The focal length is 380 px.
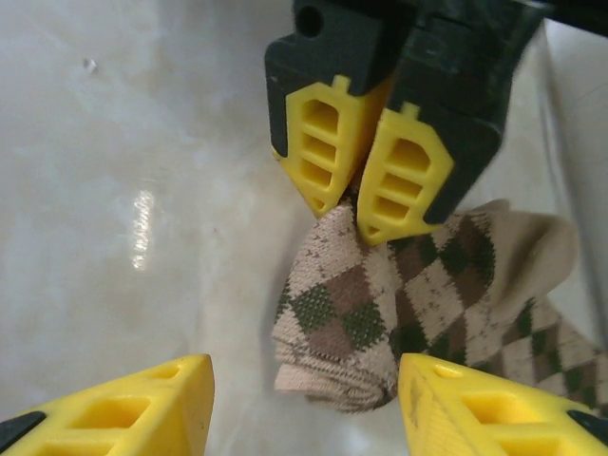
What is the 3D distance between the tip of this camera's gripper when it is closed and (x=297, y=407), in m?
0.047

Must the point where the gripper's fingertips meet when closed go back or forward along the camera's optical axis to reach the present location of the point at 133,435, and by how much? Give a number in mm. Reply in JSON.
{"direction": "back", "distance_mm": 36}

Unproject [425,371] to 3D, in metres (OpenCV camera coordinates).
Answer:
(0.025, 0.029, 0.078)

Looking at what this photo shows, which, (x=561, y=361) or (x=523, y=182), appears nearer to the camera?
(x=561, y=361)

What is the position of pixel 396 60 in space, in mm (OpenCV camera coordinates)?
(21, -40, 86)

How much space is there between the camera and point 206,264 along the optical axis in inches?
5.00

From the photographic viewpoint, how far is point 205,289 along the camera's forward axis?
0.412ft

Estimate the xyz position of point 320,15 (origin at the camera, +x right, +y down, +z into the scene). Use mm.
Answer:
(3, -45, 77)

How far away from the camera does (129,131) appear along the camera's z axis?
0.405 feet

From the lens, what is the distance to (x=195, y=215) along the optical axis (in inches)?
5.05

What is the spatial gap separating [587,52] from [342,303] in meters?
0.252

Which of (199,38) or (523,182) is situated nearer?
(199,38)

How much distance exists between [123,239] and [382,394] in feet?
0.305

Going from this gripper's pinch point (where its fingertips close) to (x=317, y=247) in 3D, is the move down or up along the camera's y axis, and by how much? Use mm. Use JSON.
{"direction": "up", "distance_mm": 30}

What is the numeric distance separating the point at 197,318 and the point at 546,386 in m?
0.166

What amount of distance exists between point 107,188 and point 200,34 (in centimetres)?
6.9

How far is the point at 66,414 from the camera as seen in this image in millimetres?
63

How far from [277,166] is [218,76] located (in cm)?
4.1

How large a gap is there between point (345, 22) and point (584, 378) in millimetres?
210

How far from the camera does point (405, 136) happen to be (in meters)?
0.084

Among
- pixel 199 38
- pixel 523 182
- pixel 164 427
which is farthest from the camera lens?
pixel 523 182

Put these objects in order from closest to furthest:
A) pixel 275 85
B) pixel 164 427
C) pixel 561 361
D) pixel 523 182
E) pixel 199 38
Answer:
pixel 164 427
pixel 275 85
pixel 199 38
pixel 561 361
pixel 523 182

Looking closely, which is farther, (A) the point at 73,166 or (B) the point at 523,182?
(B) the point at 523,182

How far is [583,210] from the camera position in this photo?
0.231m

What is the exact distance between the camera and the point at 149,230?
0.397 feet

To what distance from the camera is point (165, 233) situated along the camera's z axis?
0.123 metres

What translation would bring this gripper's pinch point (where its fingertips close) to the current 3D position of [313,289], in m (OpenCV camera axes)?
(0.002, -0.017, 0.026)
